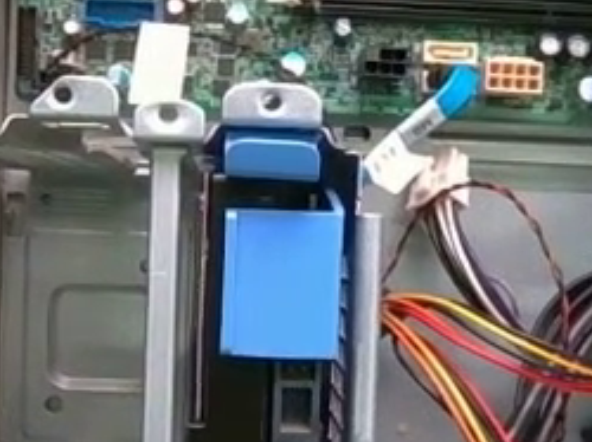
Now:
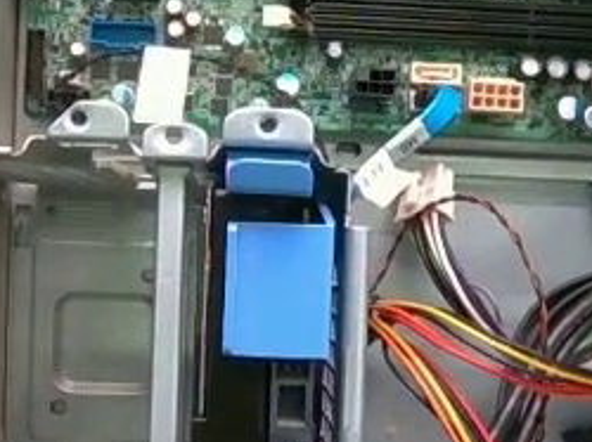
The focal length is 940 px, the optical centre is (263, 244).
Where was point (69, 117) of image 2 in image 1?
[53, 93]
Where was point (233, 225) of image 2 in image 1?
[232, 212]
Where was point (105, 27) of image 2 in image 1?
[100, 4]
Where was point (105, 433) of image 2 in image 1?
[103, 431]
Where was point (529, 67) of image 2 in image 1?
[548, 46]
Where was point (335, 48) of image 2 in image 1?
[343, 26]
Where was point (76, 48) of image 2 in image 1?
[70, 26]
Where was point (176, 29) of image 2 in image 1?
[175, 6]
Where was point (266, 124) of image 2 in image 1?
[269, 102]
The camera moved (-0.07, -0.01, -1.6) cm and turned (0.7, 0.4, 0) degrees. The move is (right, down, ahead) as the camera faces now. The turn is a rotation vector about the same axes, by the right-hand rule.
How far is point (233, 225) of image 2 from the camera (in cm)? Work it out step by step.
Same point in image 1: (232, 212)
Lens distortion: small
Corrected for the turn = (232, 212) rotated by (-0.7, -0.4, 0) degrees = (225, 223)
Parallax in x = 225 − 233 = -8 px, too small to triangulate
Depth ≈ 17.9 cm
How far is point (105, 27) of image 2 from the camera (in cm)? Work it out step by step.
Same point in image 1: (100, 4)
Lens distortion: small
Corrected for the turn = (100, 4) rotated by (-0.7, -0.4, 0) degrees = (94, 16)
Parallax in x = 94 − 105 = -11 px
Pixels from centre = 94 − 263 = -169 px
Depth = (focal length × move right − pixels from centre × move ahead) ÷ parallax = (940 × (-0.07) − (-169) × (-1.6)) ÷ (-11) = (-65.8 − 270.4) ÷ (-11) = -336.2 ÷ (-11) = 30.6 cm
